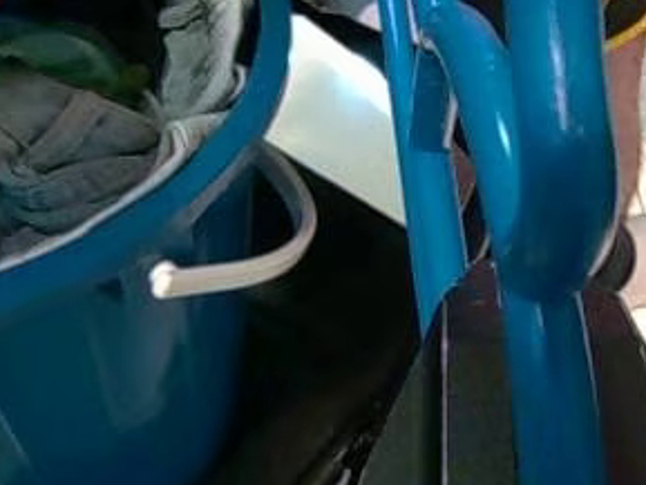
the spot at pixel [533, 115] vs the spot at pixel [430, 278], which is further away The spot at pixel [430, 278]
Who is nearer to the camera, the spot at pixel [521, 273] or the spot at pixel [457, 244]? The spot at pixel [521, 273]
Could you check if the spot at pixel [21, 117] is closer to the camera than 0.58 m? Yes
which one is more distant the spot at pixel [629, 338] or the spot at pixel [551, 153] The spot at pixel [629, 338]
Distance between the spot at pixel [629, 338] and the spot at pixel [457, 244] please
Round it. Approx. 0.06 m
